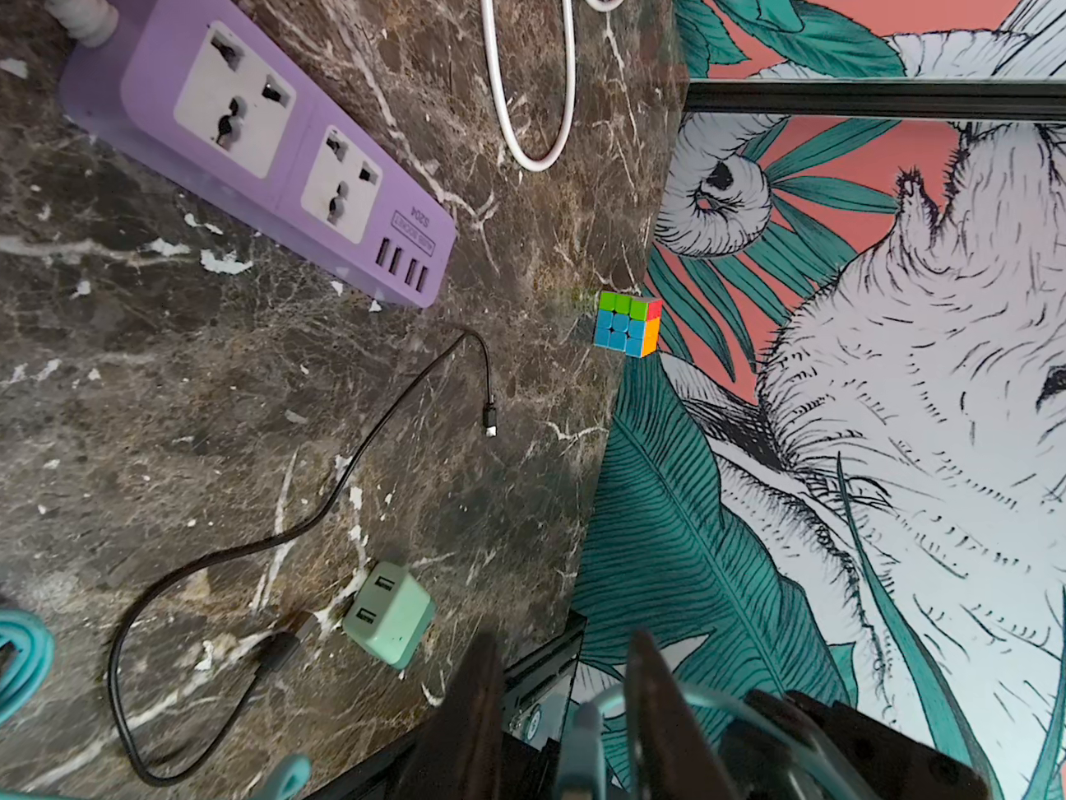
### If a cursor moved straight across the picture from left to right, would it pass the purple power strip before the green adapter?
yes

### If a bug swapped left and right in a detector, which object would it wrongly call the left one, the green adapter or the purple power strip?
the green adapter

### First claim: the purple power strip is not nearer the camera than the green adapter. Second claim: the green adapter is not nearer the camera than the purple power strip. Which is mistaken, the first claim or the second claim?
the first claim

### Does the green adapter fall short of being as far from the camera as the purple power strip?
no

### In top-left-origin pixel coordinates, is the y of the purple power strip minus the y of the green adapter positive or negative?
negative

